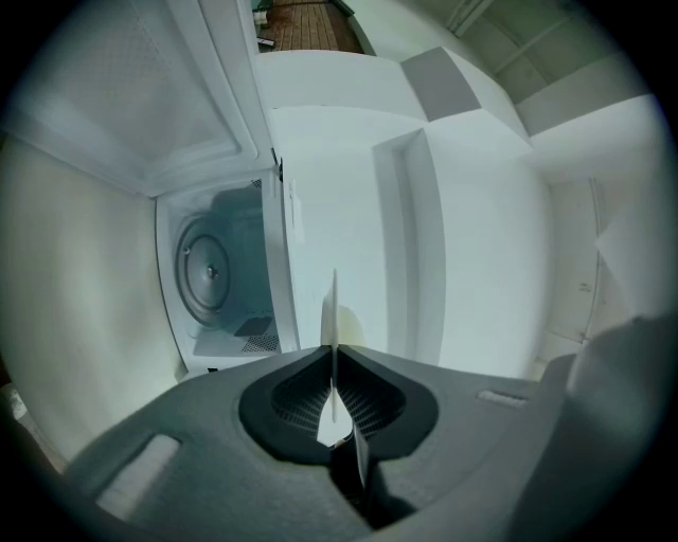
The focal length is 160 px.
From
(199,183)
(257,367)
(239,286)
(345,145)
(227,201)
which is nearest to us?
(257,367)

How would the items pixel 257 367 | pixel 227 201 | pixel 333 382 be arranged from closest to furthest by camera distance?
pixel 257 367
pixel 333 382
pixel 227 201

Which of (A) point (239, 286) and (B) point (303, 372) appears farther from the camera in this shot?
(A) point (239, 286)

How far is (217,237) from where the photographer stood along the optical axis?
35.9cm

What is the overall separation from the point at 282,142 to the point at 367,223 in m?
0.443

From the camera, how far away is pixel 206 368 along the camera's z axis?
0.216m

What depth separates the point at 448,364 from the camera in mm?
532

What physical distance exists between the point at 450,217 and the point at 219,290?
741 mm

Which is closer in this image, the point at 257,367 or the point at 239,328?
the point at 257,367

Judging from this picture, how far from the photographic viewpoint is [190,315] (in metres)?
0.229

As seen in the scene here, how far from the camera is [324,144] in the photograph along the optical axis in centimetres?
52.5

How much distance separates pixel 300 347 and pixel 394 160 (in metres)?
0.760

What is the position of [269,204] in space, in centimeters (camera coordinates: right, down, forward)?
(-9.6, -9.3, 21.4)

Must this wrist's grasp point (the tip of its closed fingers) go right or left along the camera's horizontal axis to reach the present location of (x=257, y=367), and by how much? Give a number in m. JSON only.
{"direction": "left", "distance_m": 0.047}

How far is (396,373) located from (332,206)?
0.581 m

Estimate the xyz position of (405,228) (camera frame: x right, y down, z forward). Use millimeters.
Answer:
(289, -169, 620)

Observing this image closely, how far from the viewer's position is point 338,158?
1.831 ft

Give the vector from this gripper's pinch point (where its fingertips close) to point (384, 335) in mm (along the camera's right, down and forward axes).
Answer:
(203, 235, 538)

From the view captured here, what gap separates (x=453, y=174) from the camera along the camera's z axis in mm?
463

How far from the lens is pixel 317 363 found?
84 millimetres

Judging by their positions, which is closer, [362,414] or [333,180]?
[362,414]

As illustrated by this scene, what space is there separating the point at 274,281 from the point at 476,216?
73.2 cm

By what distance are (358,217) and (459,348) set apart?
2.266 feet

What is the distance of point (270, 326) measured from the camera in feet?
1.166

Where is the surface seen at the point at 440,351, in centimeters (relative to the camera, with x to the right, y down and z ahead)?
(40.8, 32.6, 51.7)

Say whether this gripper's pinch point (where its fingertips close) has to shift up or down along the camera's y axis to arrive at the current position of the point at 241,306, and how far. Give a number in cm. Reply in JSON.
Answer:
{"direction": "down", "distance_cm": 6.3}

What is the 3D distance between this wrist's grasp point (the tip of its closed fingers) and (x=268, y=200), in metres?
0.212
